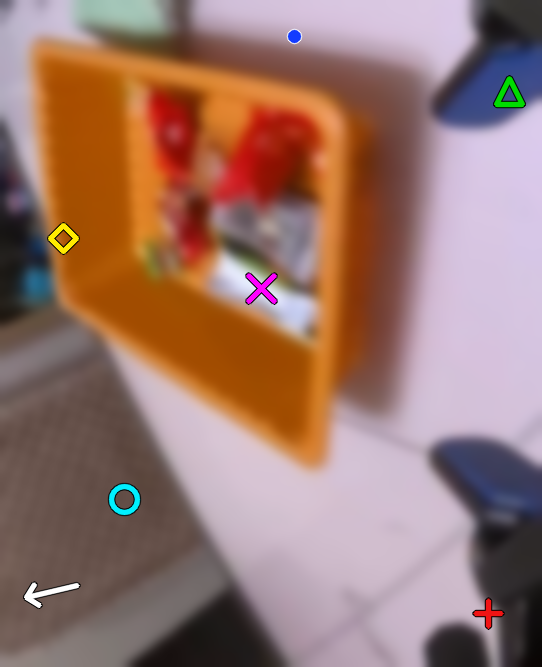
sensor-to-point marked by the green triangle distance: 10.6 centimeters
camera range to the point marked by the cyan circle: 121.7 centimeters
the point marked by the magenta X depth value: 41.3 centimeters
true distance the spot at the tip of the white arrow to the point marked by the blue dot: 107.8 centimeters
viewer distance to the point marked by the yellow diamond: 49.4 centimeters
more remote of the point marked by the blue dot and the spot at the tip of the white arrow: The spot at the tip of the white arrow
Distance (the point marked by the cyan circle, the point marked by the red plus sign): 89.9 centimeters
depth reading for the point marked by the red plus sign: 43.3 centimeters
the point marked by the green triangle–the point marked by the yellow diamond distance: 43.7 centimeters
